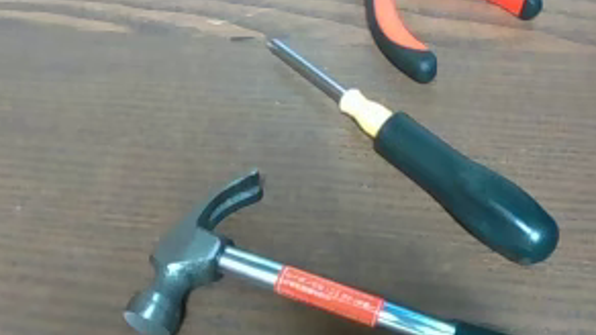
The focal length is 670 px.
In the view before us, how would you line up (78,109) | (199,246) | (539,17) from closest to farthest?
(199,246)
(78,109)
(539,17)

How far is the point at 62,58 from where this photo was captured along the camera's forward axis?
29.6cm

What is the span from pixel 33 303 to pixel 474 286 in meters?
0.147

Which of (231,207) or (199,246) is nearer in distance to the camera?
(199,246)

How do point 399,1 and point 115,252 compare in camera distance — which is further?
point 399,1

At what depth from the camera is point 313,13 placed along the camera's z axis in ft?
1.027

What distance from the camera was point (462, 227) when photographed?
23.6 centimetres

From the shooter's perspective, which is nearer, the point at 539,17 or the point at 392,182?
the point at 392,182

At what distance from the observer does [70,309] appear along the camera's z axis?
22.2 centimetres

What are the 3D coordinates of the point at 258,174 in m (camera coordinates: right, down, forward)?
(-0.014, 0.003, 0.250)

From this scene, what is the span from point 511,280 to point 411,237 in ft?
0.124

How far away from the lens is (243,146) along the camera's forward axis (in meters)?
0.264

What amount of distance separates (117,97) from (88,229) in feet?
0.214

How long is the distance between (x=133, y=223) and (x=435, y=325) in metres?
0.113

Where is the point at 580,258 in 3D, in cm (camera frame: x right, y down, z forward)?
(10.1, 3.2, 22.8)

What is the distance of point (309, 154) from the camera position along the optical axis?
0.261 meters

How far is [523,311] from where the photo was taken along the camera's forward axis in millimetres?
216

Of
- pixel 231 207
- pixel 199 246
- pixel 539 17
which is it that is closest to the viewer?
pixel 199 246

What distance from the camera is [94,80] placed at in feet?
0.944

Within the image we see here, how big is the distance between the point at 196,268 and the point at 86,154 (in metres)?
0.077

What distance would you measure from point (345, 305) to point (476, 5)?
17.6 cm

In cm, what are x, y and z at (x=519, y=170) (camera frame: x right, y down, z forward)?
(8.6, 0.1, 25.3)

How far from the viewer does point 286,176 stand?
0.832ft
